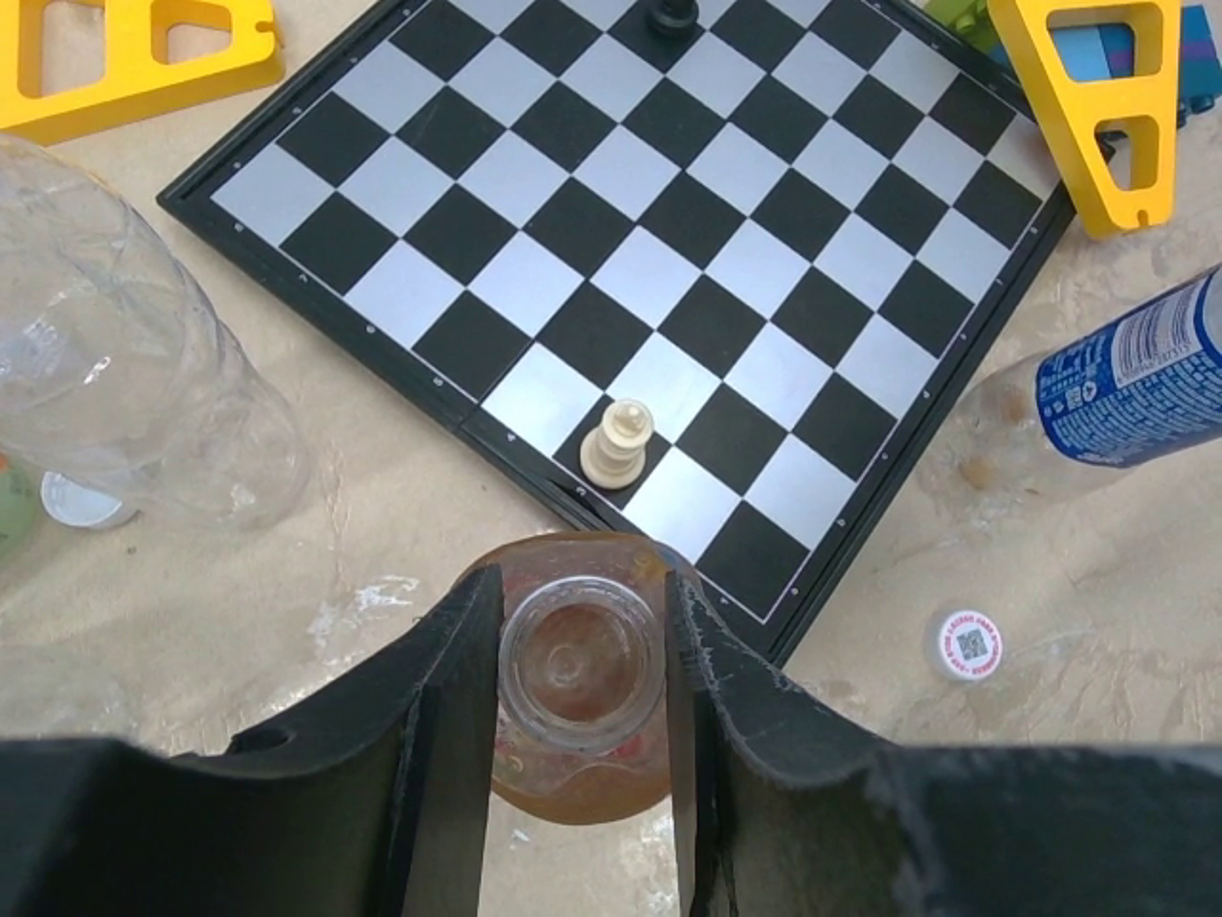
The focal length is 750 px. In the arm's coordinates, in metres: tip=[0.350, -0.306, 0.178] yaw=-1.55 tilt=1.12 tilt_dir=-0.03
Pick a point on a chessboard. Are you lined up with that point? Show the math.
Chessboard: pixel (770, 224)
Spot straight below the gripper: (582, 587)
Offset right in the picture ≈ 0.089 m
Offset up in the picture ≈ 0.176 m
Picture right, in the arm's axes = (cos(yaw), sin(yaw)) = (cos(-1.55), sin(-1.55)) = (0.021, -1.000)
Picture up, in the arm's axes = (-sin(yaw), cos(yaw)) = (1.000, 0.021)
Move = offset right * picture right + offset up * picture up = 0.089 * (0.021, -1.000) + 0.176 * (1.000, 0.021) = (0.178, -0.085) m
New position = tip + move = (0.350, -0.306) + (0.178, -0.085) = (0.528, -0.391) m
Length of the move = sqrt(0.178^2 + (-0.085)^2) = 0.197 m
Lined up (within 0.02 m)? 0.197 >= 0.02, so no
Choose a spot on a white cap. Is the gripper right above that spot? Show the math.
White cap: pixel (73, 505)
Spot straight below the gripper: (582, 587)
Offset right in the picture ≈ -0.185 m
Offset up in the picture ≈ 0.044 m
Picture right, in the arm's axes = (cos(yaw), sin(yaw)) = (cos(-1.55), sin(-1.55)) = (0.021, -1.000)
Picture up, in the arm's axes = (-sin(yaw), cos(yaw)) = (1.000, 0.021)
Move = offset right * picture right + offset up * picture up = -0.185 * (0.021, -1.000) + 0.044 * (1.000, 0.021) = (0.040, 0.186) m
New position = tip + move = (0.350, -0.306) + (0.040, 0.186) = (0.390, -0.120) m
Length of the move = sqrt(0.040^2 + 0.186^2) = 0.190 m
Lined up (within 0.02 m)? 0.190 >= 0.02, so no
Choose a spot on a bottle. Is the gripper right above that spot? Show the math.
Bottle: pixel (1058, 425)
Spot straight below the gripper: (582, 587)
Offset right in the picture ≈ 0.176 m
Offset up in the picture ≈ 0.069 m
Picture right, in the arm's axes = (cos(yaw), sin(yaw)) = (cos(-1.55), sin(-1.55)) = (0.021, -1.000)
Picture up, in the arm's axes = (-sin(yaw), cos(yaw)) = (1.000, 0.021)
Move = offset right * picture right + offset up * picture up = 0.176 * (0.021, -1.000) + 0.069 * (1.000, 0.021) = (0.073, -0.175) m
New position = tip + move = (0.350, -0.306) + (0.073, -0.175) = (0.423, -0.481) m
Length of the move = sqrt(0.073^2 + (-0.175)^2) = 0.190 m
Lined up (within 0.02 m)? 0.190 >= 0.02, so no
